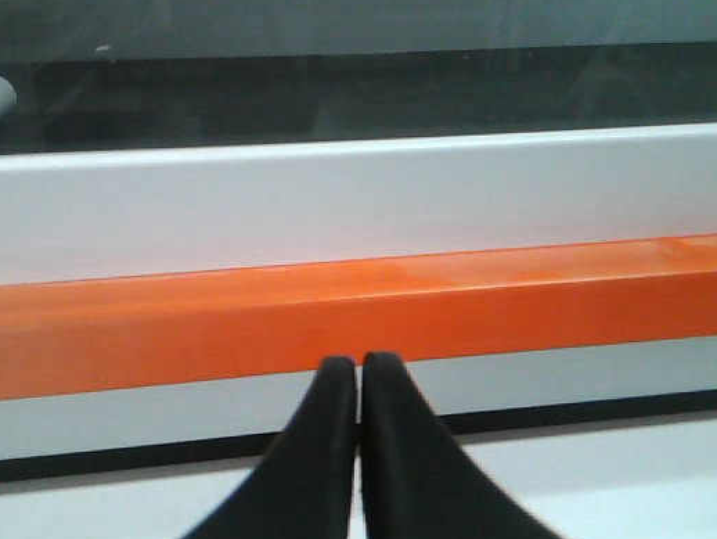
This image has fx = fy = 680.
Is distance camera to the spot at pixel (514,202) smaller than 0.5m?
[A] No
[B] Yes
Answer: B
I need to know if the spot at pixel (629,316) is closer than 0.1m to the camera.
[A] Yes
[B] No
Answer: B
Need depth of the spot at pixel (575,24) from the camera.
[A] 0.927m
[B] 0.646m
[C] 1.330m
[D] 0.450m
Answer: A
